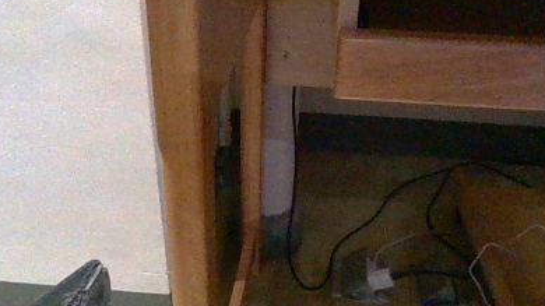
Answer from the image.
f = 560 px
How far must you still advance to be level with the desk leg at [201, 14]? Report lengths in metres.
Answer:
Around 0.318 metres to go.
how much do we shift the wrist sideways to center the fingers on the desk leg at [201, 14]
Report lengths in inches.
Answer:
That's 2.5 inches to the left.
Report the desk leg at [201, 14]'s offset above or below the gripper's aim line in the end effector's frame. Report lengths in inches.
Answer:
Move the gripper 1.3 inches down.
